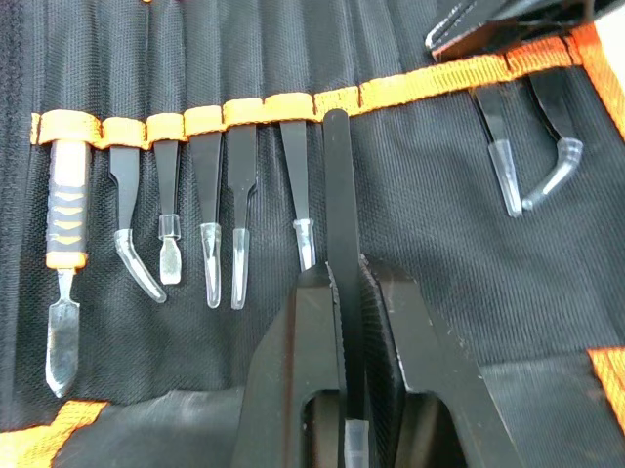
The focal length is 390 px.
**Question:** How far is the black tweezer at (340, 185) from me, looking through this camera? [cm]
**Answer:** 10.9 centimetres.

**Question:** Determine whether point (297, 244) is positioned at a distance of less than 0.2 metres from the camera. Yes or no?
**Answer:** Yes.

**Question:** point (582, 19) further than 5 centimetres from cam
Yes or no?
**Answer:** Yes.

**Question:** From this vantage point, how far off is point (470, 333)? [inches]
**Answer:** 4.0 inches.

